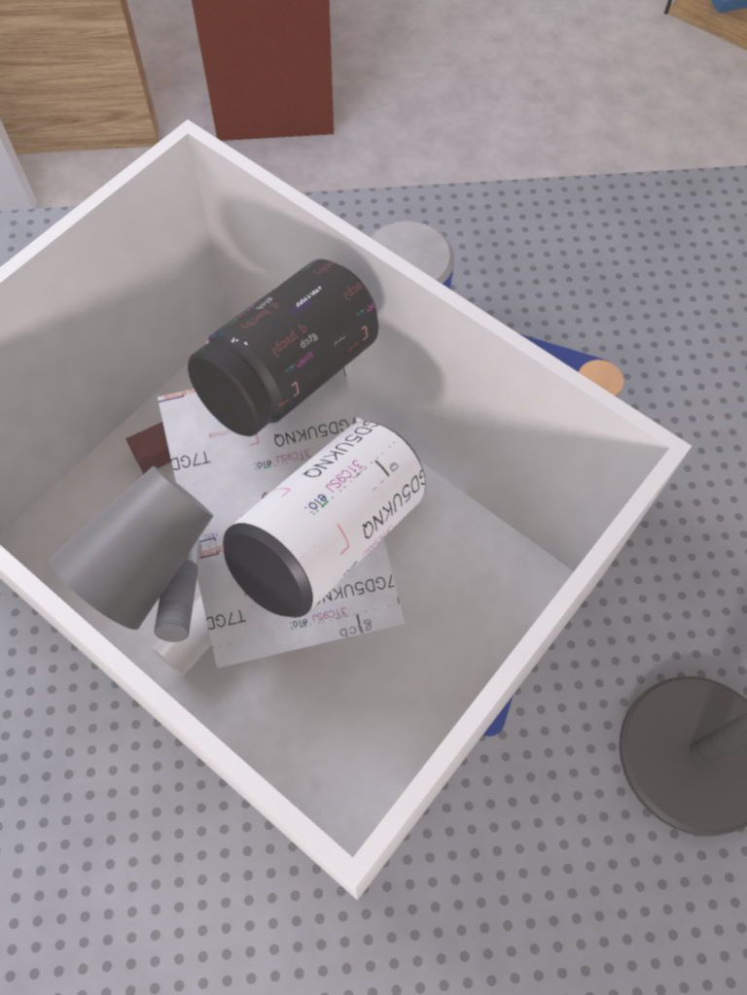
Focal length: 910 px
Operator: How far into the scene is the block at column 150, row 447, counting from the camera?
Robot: 73.1 centimeters
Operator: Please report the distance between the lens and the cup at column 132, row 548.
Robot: 52.4 centimeters
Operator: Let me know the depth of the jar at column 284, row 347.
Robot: 53.7 centimeters
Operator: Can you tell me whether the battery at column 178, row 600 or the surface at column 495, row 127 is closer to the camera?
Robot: the battery at column 178, row 600
